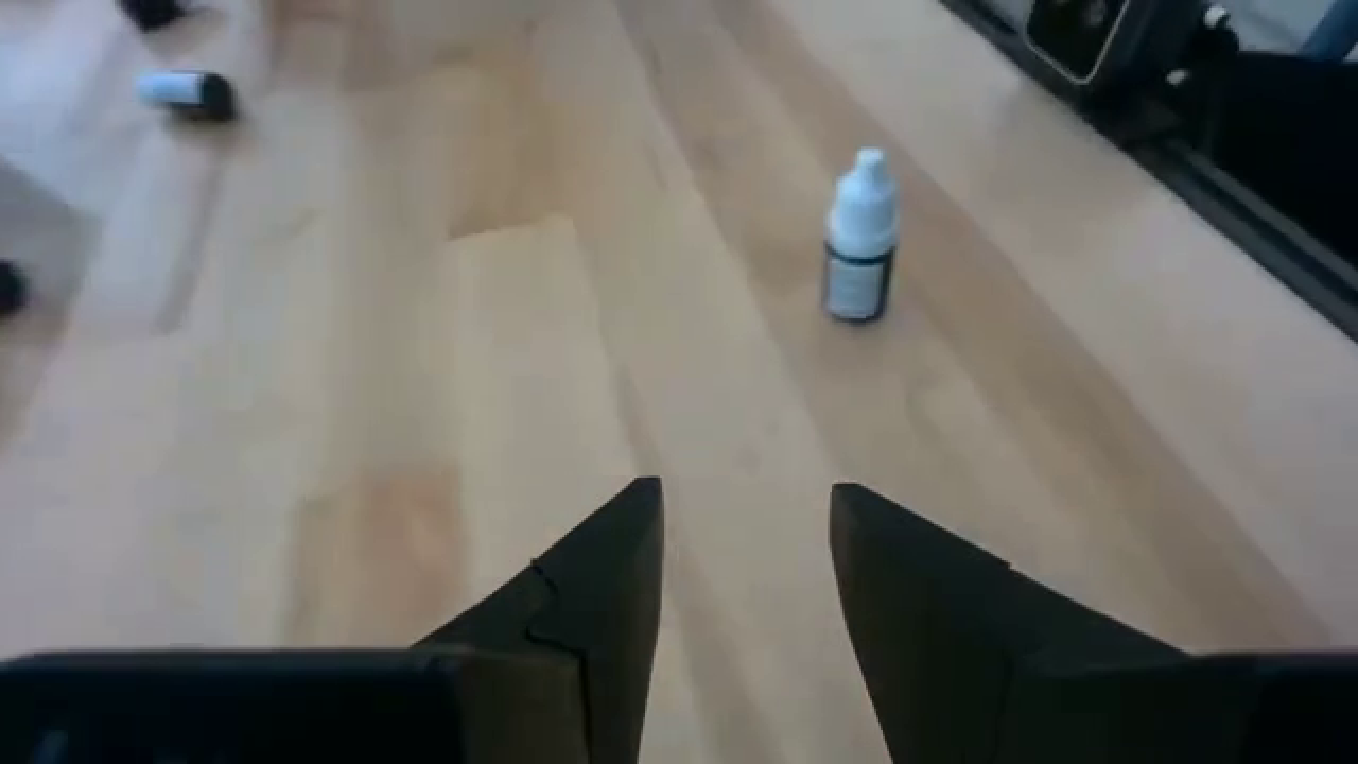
- narrower than 3 cm, the small bottle at x=860, y=221?
- yep
- Checking: how far is the small bottle at x=860, y=221 from my camera right now, in cm?
- about 17.4 cm
- wondering how long the small bottle at x=860, y=221 is
Give it in cm.
- about 4.8 cm
